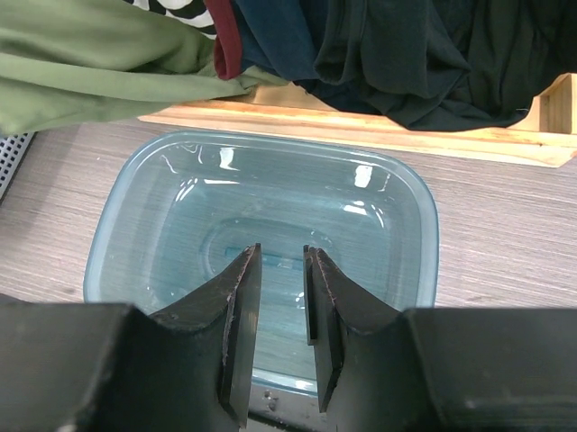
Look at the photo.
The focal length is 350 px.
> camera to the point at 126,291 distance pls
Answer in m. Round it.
0.41 m
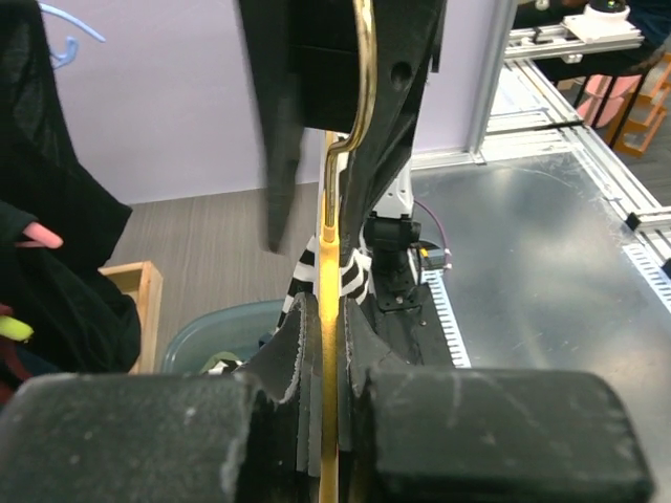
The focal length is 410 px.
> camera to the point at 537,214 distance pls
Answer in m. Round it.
0.80 m
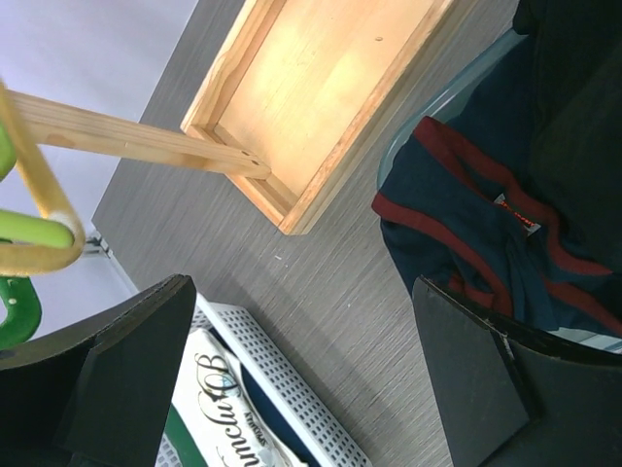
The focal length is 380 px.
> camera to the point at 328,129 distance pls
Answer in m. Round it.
0.48 m
